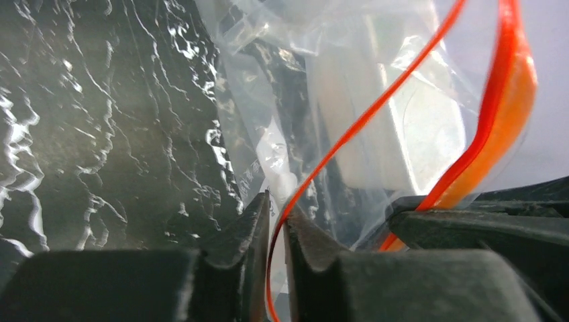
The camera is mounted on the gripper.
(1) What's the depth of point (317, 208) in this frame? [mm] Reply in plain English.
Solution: Point (317, 208) sits 494 mm from the camera.
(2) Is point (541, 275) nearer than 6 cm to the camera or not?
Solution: No
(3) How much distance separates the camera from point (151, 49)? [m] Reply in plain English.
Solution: The range from the camera to point (151, 49) is 0.330 m.
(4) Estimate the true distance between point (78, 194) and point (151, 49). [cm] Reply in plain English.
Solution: Measured point to point, point (78, 194) and point (151, 49) are 17.5 cm apart.
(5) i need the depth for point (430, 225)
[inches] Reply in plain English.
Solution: From the lens, point (430, 225) is about 4.9 in away.
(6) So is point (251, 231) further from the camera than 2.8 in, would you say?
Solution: Yes
